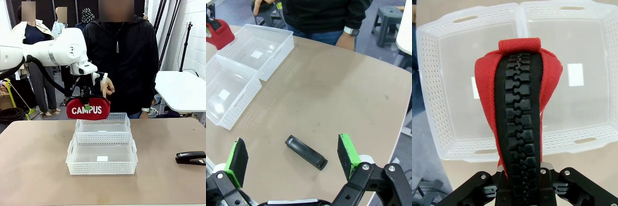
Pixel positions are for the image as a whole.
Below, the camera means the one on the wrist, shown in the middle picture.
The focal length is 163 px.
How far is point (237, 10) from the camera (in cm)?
284.6
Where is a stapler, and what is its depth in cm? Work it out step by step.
Position in the image: (305, 153)
Opposite edges: (287, 139), (325, 166)
Size in the image = √((325 - 287)² + (166 - 139)²) = 47 px
Actual size ≈ 11.9 cm
Distance = focal length · actual size / size in the image = 163 · 11.9 / 47 = 41.3 cm
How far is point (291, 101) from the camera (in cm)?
51.2
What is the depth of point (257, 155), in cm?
44.3
